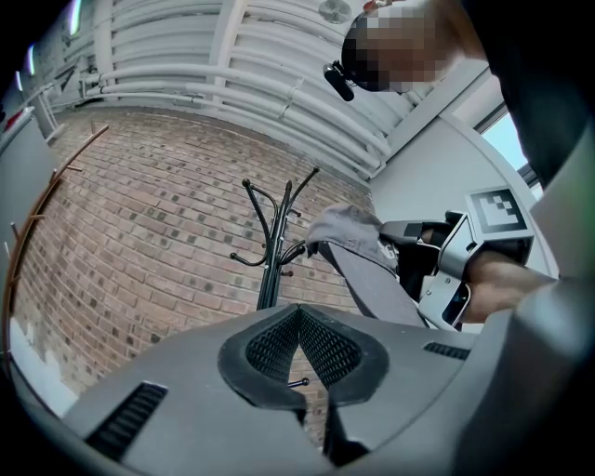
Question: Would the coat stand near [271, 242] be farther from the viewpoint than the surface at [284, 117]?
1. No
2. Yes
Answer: 1.

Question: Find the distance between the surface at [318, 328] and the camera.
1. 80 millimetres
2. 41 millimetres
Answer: 1.

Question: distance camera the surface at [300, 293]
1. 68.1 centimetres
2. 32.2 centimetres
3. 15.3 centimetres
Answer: 1.

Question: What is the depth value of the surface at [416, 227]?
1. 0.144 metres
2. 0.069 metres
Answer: 1.

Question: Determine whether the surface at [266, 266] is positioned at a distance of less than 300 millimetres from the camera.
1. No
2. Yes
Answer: 1.

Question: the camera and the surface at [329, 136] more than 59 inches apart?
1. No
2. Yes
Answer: 1.

